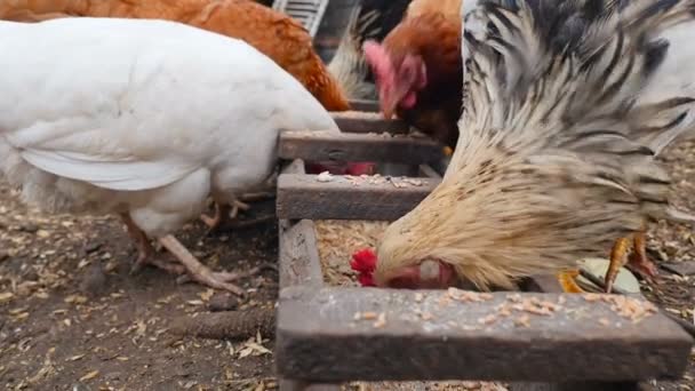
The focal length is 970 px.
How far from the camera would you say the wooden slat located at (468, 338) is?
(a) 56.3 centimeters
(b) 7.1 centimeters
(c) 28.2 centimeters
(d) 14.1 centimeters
a
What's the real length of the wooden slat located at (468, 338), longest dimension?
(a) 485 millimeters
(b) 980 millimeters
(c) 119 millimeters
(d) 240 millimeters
d
